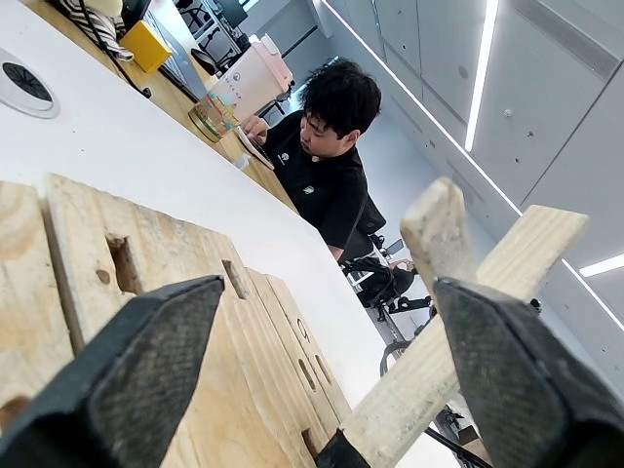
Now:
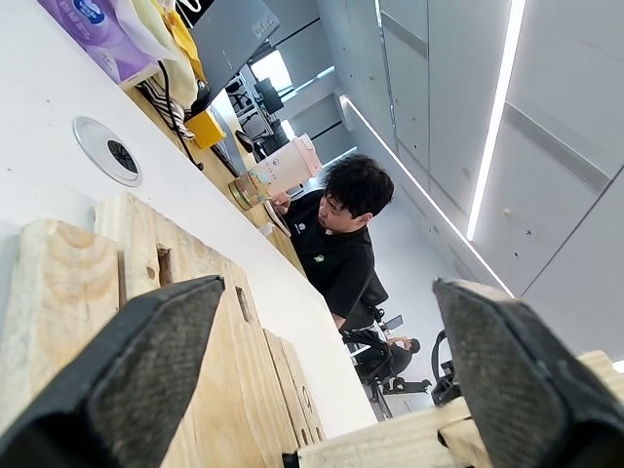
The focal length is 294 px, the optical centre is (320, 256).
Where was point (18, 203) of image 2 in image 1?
out of view
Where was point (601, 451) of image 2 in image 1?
on the gripper
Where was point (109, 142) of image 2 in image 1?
[5, 65]
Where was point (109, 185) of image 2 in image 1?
[9, 118]
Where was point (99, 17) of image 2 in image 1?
out of view
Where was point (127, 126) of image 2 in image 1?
[28, 44]
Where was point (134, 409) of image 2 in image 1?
on the gripper
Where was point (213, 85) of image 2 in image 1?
out of view
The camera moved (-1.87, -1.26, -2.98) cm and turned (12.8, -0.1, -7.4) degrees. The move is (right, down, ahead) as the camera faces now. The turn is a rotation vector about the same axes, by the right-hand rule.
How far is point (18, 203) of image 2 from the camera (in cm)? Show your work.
Same point in image 1: out of view, so can't triangulate
Estimated depth ≈ 13.5 cm
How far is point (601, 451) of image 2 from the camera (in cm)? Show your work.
Same point in image 1: it moves with the camera, so can't triangulate
Estimated depth ≈ 4.7 cm
